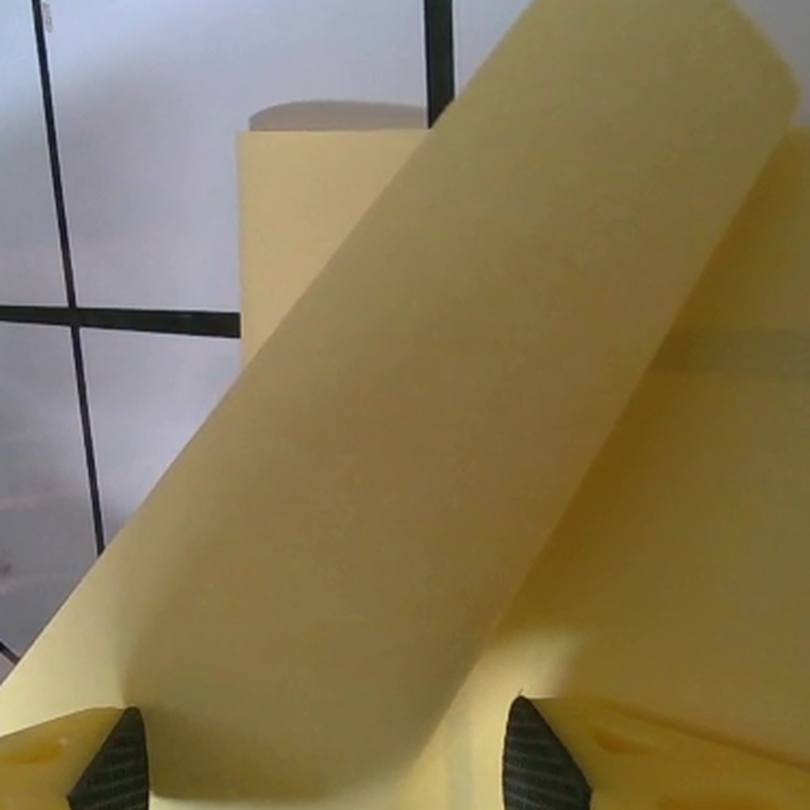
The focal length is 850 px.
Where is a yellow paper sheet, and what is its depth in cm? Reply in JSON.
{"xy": [294, 608], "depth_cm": 8.3}
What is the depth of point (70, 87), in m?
0.156
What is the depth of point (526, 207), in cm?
6.9
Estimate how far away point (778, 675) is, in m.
0.075
